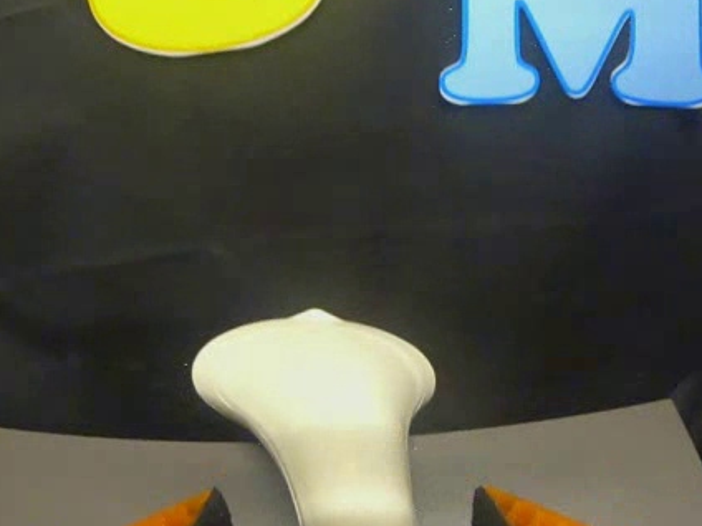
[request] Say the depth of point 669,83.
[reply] about 565 millimeters
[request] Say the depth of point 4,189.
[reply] about 545 millimeters
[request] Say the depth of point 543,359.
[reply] about 839 millimeters
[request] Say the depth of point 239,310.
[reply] about 722 millimeters
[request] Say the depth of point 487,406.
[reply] about 891 millimeters
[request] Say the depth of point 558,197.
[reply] about 666 millimeters
